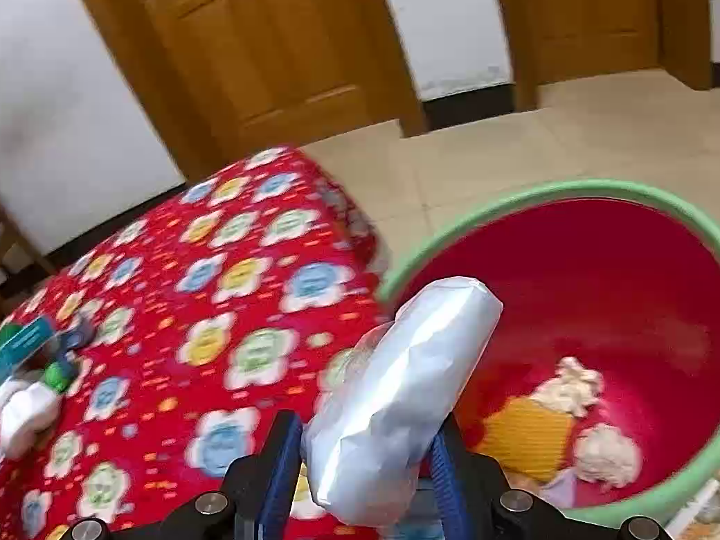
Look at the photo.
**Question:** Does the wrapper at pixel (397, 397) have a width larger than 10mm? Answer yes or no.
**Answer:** yes

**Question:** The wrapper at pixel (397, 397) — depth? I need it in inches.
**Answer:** Depth: 4.0in.

